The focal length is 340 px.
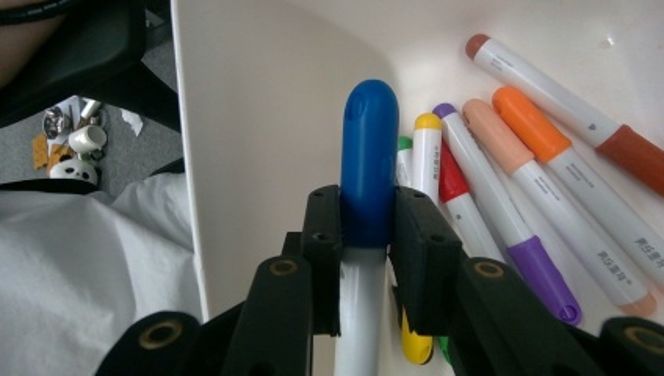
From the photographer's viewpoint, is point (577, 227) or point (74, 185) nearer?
point (577, 227)

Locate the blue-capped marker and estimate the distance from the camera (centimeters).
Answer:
(368,171), 9.9 centimeters

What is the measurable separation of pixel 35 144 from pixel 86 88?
4.999 feet

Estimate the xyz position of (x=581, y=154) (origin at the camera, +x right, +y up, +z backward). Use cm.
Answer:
(13.0, 1.7, -17.5)

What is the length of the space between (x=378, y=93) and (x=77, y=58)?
31.6 cm

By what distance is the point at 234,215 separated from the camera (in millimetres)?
110

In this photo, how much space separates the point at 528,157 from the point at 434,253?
0.438 feet

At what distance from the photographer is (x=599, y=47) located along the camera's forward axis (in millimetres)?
177

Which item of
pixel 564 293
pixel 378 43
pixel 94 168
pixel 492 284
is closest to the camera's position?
pixel 492 284

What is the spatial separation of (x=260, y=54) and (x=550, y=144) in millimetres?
148

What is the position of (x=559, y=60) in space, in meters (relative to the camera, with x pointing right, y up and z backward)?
(0.124, 0.069, -0.183)

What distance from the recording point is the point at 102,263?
33.8 centimetres

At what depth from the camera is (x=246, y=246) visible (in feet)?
0.367

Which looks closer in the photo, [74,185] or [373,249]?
[373,249]

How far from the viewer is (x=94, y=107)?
4.255 feet

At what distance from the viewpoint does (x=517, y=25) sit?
0.186 m

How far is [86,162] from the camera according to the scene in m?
1.310

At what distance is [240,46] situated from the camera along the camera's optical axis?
0.411ft
